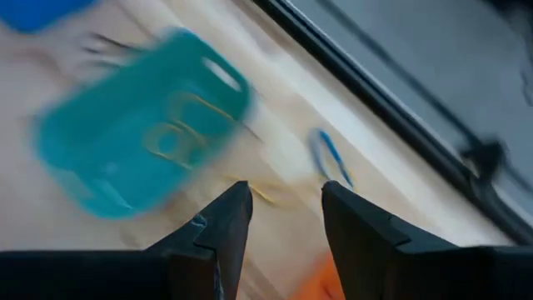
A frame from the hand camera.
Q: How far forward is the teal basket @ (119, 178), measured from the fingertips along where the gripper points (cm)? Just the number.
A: 11.8
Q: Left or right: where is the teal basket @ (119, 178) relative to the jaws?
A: left
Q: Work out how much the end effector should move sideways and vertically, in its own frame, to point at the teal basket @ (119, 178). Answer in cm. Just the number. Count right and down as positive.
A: [-14.0, 5.3]
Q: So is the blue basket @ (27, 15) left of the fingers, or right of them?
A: left
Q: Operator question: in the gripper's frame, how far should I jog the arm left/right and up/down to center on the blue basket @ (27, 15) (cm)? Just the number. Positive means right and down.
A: [-23.7, -8.4]
